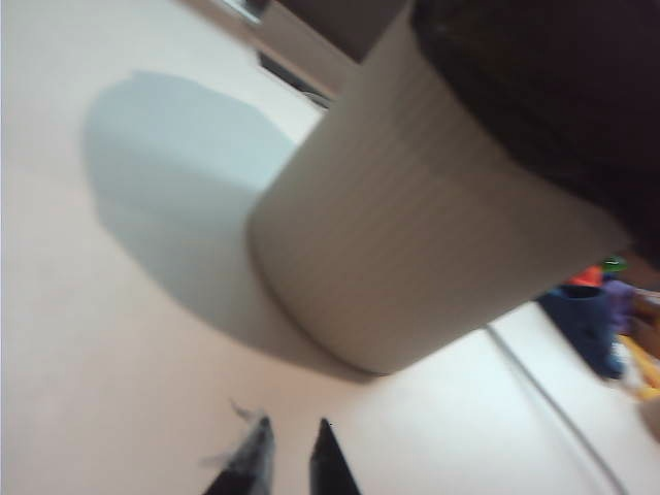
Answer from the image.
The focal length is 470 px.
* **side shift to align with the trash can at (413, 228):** right 4.9 centimeters
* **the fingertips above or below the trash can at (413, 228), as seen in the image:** below
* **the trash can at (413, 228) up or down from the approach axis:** down
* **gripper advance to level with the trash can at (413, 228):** 16.8 centimeters
